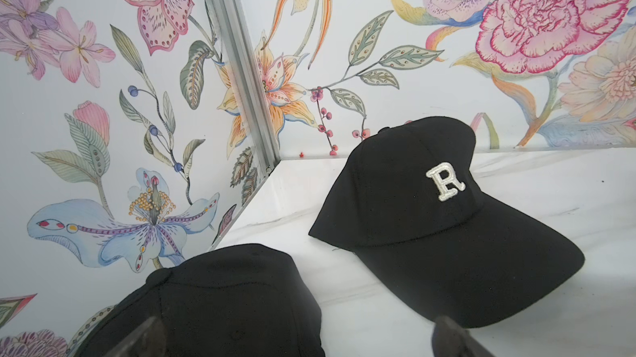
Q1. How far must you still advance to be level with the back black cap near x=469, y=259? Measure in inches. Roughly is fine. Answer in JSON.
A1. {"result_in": 4}

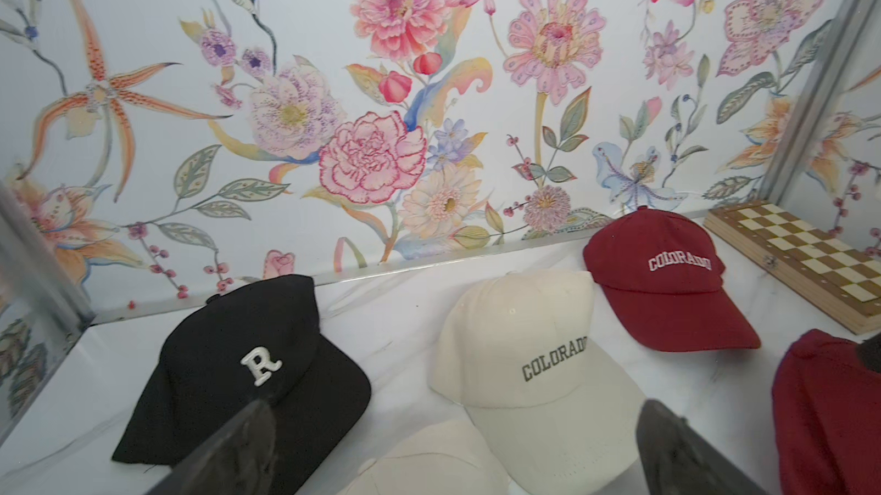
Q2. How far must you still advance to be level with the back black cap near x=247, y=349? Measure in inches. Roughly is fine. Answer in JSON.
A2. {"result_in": 8}

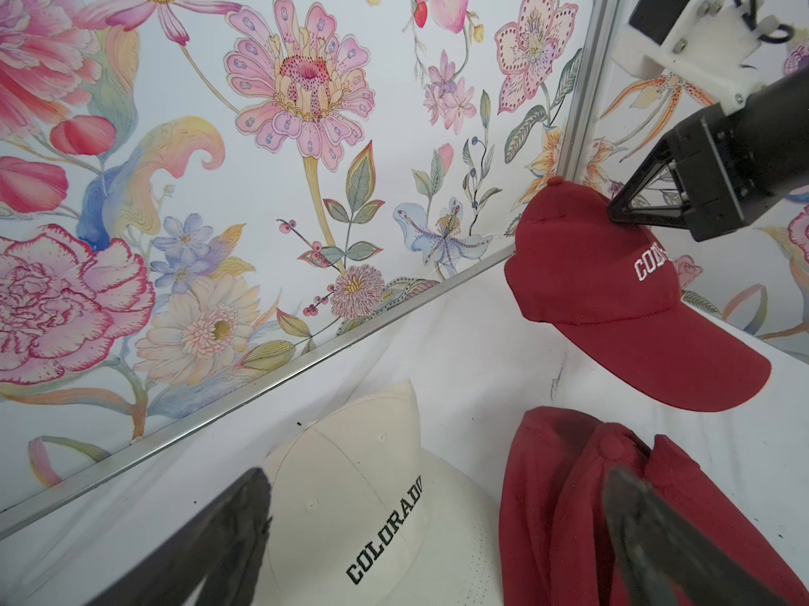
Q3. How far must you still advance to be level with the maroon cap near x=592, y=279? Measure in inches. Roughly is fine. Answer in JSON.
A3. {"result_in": 7}

